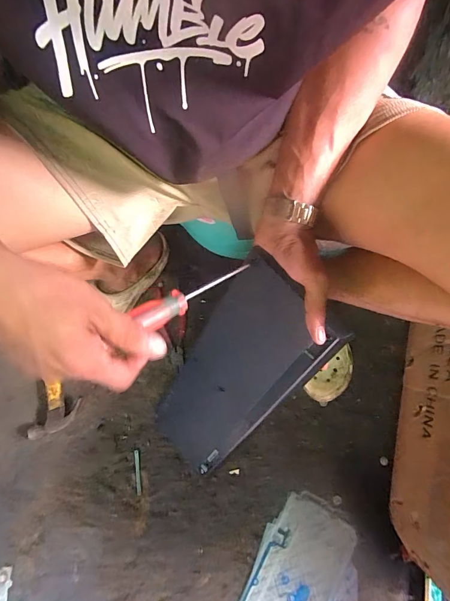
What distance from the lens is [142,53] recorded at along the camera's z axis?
0.259 meters

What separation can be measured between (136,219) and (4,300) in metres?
0.244

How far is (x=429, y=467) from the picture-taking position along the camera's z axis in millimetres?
431

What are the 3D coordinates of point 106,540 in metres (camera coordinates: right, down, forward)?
(-0.194, 0.394, 0.629)

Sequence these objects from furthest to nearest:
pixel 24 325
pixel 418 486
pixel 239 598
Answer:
1. pixel 239 598
2. pixel 418 486
3. pixel 24 325

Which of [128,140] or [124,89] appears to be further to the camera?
[128,140]

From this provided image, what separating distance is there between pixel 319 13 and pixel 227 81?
0.309 feet

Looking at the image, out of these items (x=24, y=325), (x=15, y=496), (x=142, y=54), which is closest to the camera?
(x=24, y=325)

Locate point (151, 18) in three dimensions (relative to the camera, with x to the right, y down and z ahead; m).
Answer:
(-0.052, -0.199, 0.237)

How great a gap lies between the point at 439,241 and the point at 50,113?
0.398 m

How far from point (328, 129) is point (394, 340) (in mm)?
446

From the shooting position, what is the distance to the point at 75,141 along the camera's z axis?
37.7 centimetres

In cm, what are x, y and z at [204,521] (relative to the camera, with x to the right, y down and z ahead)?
(-3.3, 36.7, 62.3)

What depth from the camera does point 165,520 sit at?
631 mm

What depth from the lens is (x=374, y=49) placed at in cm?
29.1

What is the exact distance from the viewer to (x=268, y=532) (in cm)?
59.9

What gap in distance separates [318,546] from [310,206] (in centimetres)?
54.4

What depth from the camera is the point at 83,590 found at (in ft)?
1.994

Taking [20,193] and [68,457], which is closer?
[20,193]

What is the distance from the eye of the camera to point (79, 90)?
0.256 m

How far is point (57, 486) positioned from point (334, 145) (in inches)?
27.71

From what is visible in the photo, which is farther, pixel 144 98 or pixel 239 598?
pixel 239 598

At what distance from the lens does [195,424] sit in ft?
1.862
